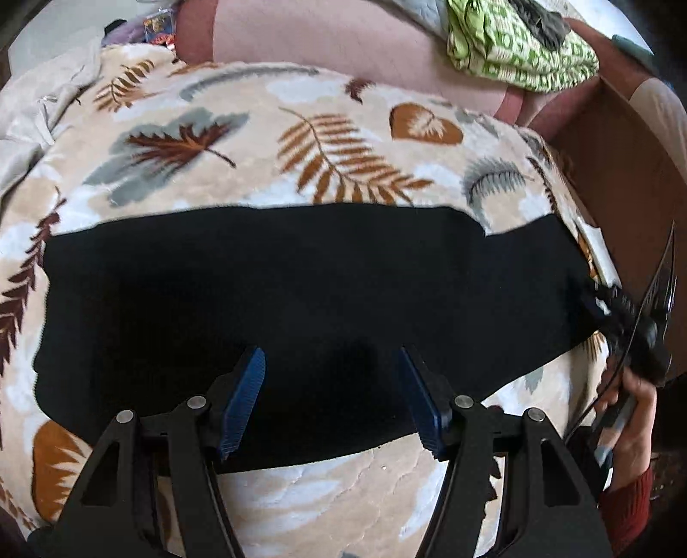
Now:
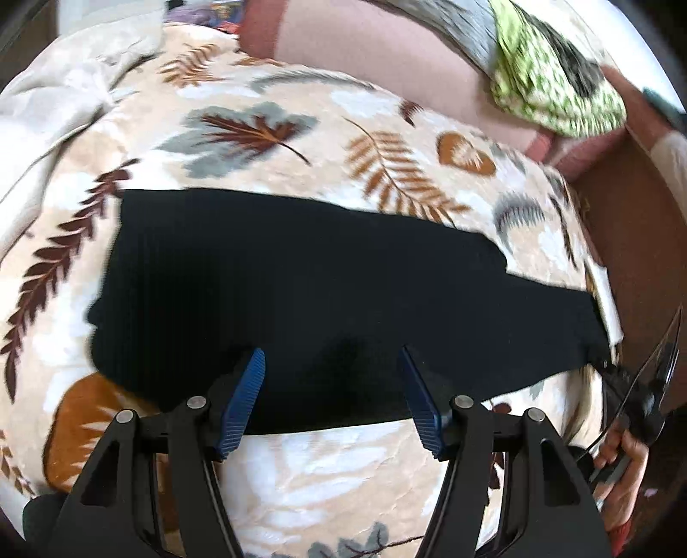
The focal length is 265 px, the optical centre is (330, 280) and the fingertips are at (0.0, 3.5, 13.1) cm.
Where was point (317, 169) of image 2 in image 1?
[244, 170]
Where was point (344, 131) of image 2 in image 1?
[279, 122]
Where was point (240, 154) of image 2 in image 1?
[163, 171]
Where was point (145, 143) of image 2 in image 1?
[76, 179]
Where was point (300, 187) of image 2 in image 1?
[223, 194]
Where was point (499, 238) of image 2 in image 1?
[471, 211]
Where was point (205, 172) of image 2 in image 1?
[126, 199]
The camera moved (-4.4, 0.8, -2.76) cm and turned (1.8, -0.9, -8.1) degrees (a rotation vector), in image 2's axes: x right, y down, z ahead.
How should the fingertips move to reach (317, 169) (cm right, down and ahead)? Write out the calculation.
Match in image 1: (244, 170)
Lens distortion: too large to triangulate
Estimated depth ≈ 23.2 cm
Right of the camera ≈ -1.2 cm
Down from the camera ≈ -10.4 cm
From the fingertips = (right, down, depth) − fingertips = (-1.2, -10.4, 23.2) − (0.0, 3.5, 13.1) = (-1.2, -13.9, 10.1) cm
Between the fingers? no
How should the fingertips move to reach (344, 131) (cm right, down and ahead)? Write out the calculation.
Match in image 1: (279, 122)
Lens distortion: too large to triangulate
Estimated depth ≈ 27.4 cm
Right of the camera ≈ 1.7 cm
Down from the camera ≈ -17.4 cm
From the fingertips = (right, down, depth) − fingertips = (1.7, -17.4, 27.4) − (0.0, 3.5, 13.1) = (1.7, -20.9, 14.3) cm
Between the fingers? no
